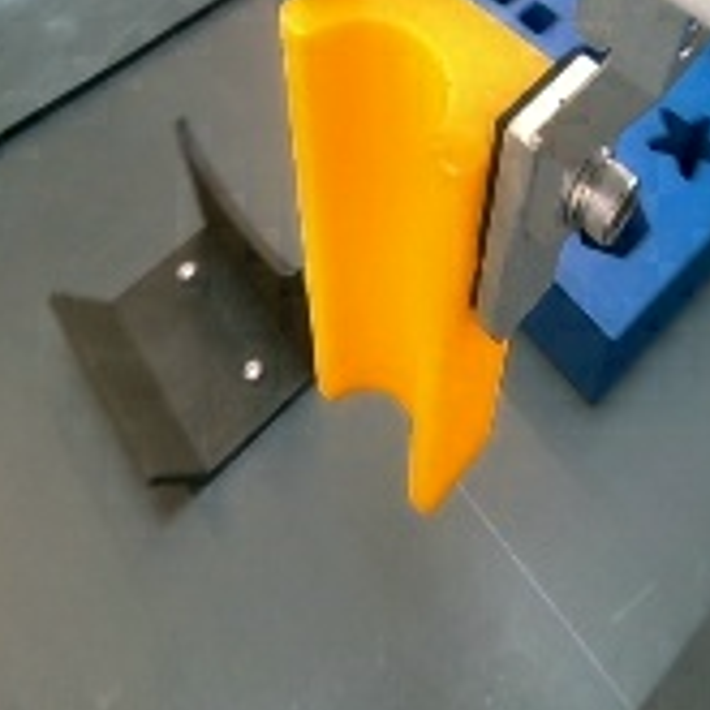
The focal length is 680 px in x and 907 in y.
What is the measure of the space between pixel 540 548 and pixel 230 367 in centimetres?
18.9

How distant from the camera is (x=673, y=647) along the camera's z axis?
1.041ft

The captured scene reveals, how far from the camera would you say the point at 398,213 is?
152 mm

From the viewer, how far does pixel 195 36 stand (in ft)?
1.803

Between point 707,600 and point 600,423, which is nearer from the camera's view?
point 707,600

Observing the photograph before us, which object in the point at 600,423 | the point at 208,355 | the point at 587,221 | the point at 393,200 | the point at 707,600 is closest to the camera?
the point at 587,221

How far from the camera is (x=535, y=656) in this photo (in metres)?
0.321

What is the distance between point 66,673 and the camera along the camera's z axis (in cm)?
33.5

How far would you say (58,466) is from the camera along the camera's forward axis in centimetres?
38.7

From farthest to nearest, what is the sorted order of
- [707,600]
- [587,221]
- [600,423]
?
[600,423] > [707,600] > [587,221]

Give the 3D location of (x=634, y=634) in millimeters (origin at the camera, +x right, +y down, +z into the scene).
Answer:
(134, 101, 321)

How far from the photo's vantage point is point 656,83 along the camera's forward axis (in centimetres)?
9.3

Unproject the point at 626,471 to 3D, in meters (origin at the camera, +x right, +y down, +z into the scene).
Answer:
(0.145, 0.047, 0.357)

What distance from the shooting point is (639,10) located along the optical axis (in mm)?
90

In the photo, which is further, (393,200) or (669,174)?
(669,174)

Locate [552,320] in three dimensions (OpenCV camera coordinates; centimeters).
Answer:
(10.9, -1.4, 37.0)

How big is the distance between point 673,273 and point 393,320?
0.237 m

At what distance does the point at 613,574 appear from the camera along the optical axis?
13.17 inches

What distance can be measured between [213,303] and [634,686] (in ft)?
0.919

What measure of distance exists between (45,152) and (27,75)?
0.160 ft

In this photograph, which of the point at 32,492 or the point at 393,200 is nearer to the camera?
the point at 393,200

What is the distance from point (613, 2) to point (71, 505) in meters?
0.356

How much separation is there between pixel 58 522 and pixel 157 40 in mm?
314
